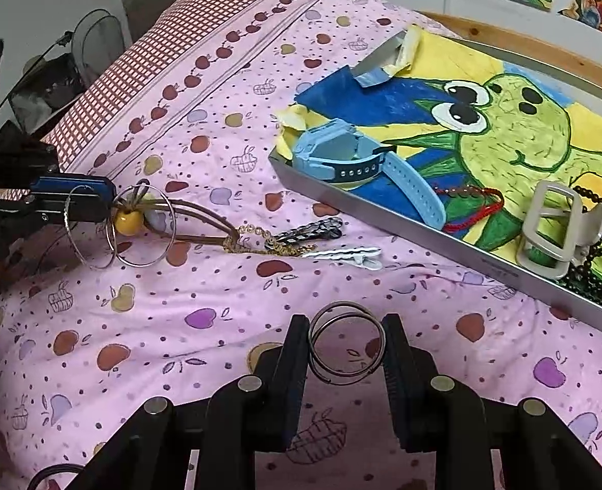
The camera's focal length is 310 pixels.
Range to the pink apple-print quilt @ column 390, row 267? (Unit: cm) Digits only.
18.7
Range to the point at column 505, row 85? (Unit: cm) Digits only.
24.3
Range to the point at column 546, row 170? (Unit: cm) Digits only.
19.0
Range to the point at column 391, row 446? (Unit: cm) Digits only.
9.6
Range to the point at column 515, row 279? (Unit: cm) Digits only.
14.8
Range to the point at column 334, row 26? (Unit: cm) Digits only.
31.7
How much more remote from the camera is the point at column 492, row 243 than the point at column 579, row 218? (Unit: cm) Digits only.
4.3
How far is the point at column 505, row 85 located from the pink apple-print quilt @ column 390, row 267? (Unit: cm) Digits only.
24.4
